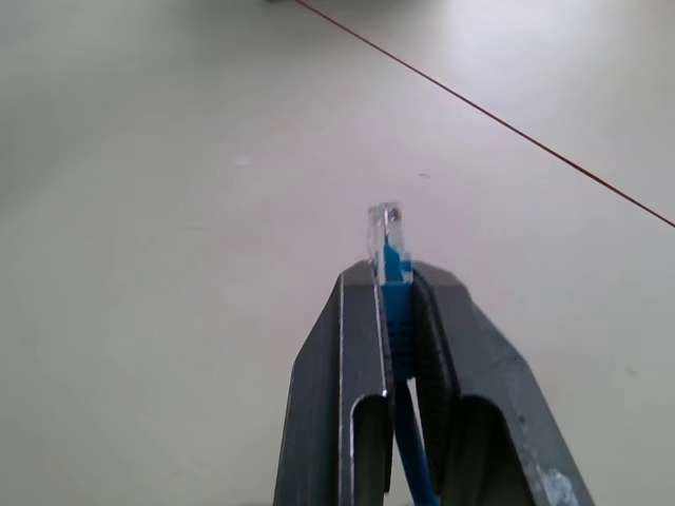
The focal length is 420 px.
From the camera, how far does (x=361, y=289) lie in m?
0.079

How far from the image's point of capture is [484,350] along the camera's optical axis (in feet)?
0.214

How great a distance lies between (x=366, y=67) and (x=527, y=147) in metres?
0.101

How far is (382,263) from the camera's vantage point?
0.091 m

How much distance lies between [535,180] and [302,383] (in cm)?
18.5

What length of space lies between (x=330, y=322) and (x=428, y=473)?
3.2cm

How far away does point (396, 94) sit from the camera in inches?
9.19

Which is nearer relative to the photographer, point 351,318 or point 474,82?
point 351,318

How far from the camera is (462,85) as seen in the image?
0.237 metres

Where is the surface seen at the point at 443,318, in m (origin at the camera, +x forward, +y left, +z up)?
(0.070, -0.019, -0.011)

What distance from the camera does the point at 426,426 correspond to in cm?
7.0

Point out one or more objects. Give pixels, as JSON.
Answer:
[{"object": "blue Ethernet cable", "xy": [393, 276]}]

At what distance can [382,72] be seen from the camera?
0.241m

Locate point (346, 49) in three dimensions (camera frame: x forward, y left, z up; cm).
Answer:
(25.1, -0.9, 12.4)

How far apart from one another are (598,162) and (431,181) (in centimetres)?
8.7

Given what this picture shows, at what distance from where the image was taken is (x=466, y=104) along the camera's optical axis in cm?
23.0

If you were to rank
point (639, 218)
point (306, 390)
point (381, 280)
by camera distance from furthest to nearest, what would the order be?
point (639, 218) > point (381, 280) > point (306, 390)

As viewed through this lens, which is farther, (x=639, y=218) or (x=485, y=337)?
(x=639, y=218)
